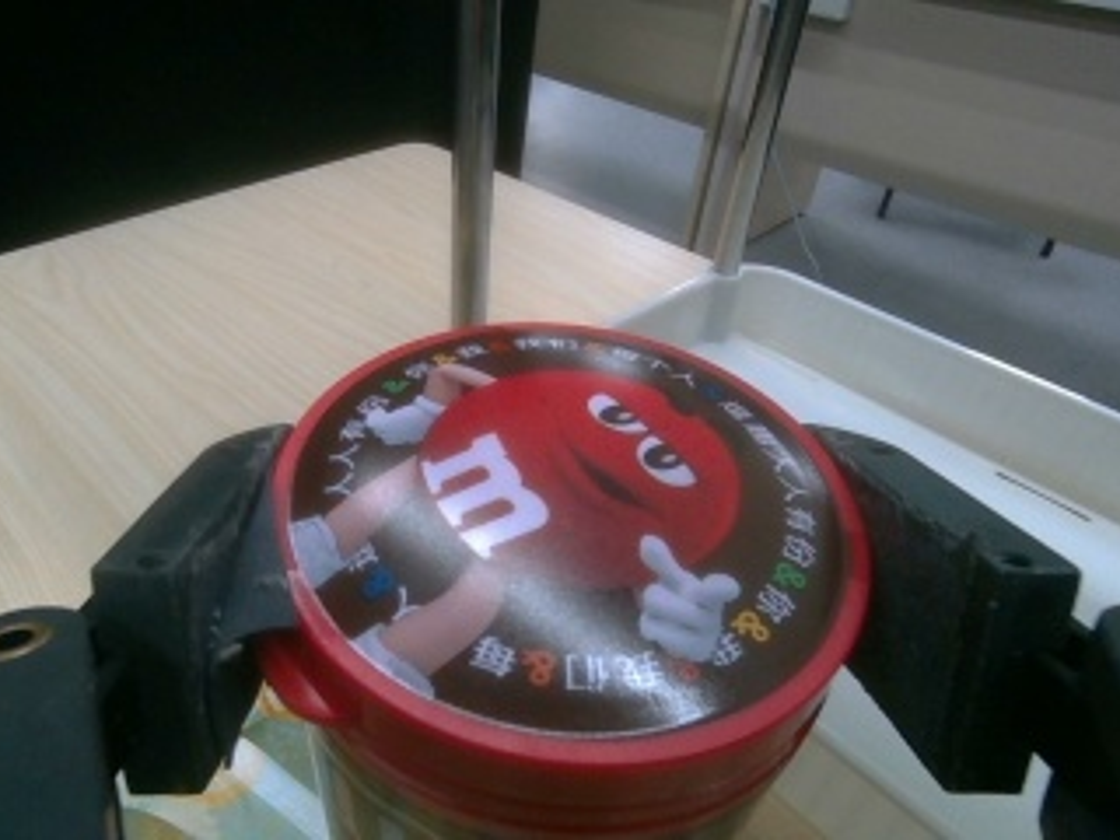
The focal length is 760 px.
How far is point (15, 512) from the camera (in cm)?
32.3
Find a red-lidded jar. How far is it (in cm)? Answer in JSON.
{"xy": [575, 544], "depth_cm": 7.6}
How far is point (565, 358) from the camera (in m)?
0.10
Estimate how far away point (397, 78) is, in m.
0.94
